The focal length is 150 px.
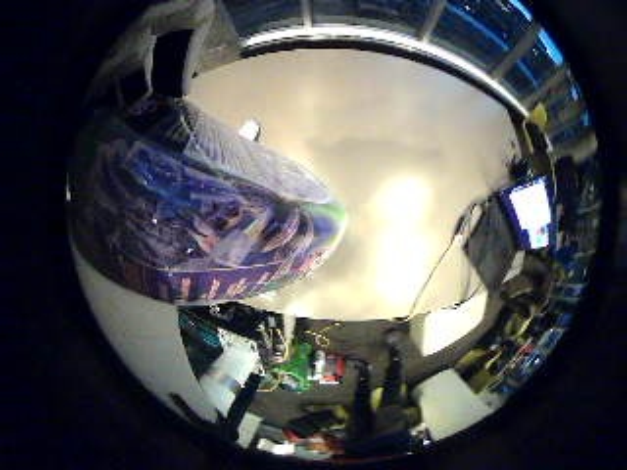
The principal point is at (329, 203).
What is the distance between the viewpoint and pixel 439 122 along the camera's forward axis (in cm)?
40.5

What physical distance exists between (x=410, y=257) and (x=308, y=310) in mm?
304

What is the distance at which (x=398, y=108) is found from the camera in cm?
40.6

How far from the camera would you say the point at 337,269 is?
13.44 inches

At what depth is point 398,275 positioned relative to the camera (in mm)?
339

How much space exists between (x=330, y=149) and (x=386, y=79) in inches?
14.10

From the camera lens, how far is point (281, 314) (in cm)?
62.9

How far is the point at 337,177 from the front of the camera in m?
0.374

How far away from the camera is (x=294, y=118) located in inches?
15.48

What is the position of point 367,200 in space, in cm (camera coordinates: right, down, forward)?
(8.5, 1.1, 36.6)

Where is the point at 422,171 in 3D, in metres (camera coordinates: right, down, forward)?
(0.253, -0.071, 0.380)

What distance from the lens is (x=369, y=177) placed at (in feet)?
1.230

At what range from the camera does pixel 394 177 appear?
1.234ft

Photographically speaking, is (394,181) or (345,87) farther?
(345,87)

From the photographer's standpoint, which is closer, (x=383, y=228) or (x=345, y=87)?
(x=383, y=228)

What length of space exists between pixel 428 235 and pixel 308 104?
0.514 metres

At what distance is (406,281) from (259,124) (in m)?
0.615

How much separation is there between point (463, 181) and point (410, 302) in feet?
1.337

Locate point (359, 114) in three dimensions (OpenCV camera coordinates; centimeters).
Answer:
(7.6, -24.2, 39.9)

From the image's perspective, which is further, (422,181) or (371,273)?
(422,181)

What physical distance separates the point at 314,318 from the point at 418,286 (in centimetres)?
29.7
